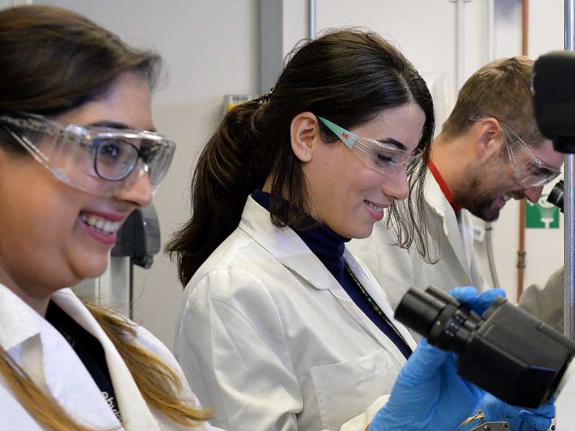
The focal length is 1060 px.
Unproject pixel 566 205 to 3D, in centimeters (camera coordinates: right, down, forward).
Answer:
(33, -1, 124)

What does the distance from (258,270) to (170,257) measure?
0.39 metres

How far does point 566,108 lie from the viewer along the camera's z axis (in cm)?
79

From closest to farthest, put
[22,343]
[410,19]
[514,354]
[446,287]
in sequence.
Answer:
1. [514,354]
2. [22,343]
3. [446,287]
4. [410,19]

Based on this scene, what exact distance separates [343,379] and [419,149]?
0.49 meters

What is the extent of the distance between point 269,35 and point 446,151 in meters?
1.99

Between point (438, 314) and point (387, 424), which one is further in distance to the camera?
point (387, 424)

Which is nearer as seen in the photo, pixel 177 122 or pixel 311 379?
pixel 311 379

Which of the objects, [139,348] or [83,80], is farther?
[139,348]

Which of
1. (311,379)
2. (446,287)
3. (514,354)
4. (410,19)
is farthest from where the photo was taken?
(410,19)

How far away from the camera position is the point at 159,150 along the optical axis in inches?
45.4

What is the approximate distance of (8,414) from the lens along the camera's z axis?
997 mm

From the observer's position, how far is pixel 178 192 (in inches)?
178

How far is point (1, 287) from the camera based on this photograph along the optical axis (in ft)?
3.54

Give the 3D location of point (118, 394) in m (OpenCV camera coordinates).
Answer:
(-0.19, 0.20, 1.19)

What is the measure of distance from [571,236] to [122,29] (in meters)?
3.42

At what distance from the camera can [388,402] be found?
4.03 feet

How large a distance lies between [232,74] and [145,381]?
10.9 feet

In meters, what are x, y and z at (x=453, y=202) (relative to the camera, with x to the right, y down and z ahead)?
(0.43, -0.03, 2.68)

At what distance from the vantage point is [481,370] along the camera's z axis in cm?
89

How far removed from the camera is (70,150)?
1.07 metres

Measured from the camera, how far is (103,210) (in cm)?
112

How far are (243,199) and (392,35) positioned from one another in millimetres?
2747
